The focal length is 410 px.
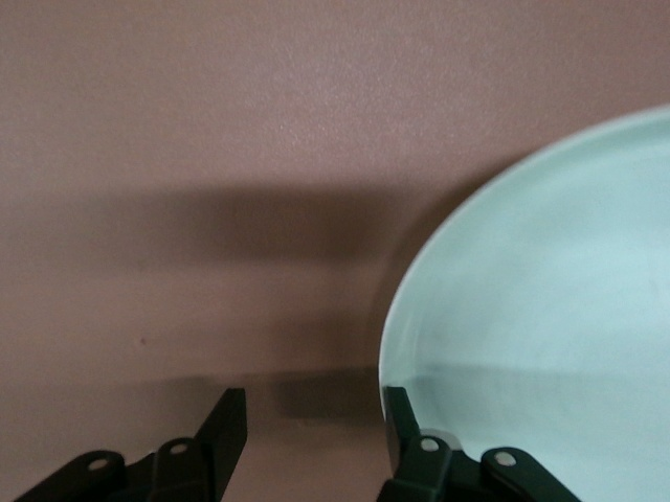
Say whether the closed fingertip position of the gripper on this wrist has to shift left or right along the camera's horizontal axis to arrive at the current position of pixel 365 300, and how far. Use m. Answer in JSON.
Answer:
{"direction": "right", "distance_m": 0.021}

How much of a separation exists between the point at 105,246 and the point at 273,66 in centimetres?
9.1

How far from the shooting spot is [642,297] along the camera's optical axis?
5.64 inches

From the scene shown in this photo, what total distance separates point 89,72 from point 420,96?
0.114m

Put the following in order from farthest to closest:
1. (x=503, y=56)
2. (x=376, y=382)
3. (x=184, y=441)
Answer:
1. (x=376, y=382)
2. (x=503, y=56)
3. (x=184, y=441)

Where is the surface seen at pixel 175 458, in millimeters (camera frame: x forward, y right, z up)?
(110, -44, -55)

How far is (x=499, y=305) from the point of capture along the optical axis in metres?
0.145

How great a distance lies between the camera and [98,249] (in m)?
0.152

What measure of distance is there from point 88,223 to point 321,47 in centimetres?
10.6

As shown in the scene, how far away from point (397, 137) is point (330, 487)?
0.148 metres

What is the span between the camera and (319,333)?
16.0 cm

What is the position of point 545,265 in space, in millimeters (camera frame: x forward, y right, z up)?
(141, 72, -3)

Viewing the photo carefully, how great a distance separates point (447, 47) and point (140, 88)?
4.19 inches

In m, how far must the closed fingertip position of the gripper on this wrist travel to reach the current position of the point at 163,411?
0.062

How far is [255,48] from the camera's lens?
137 millimetres

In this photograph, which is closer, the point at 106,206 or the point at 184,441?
the point at 184,441

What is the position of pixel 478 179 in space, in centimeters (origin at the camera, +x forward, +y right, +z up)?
(14.7, 5.1, 2.8)

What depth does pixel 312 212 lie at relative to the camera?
0.490 feet

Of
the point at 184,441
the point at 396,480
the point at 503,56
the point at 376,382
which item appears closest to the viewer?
the point at 396,480

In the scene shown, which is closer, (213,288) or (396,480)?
(396,480)

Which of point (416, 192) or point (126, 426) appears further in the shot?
point (126, 426)

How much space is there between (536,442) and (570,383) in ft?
0.092

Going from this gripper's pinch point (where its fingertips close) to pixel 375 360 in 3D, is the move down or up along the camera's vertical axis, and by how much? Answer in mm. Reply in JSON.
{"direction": "up", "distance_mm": 20}

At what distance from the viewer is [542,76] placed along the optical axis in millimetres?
139

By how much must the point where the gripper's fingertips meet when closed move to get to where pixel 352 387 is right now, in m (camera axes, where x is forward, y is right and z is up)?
(0.001, 0.016, 0.008)

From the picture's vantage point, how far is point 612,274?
14.2 centimetres

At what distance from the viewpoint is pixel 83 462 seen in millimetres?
105
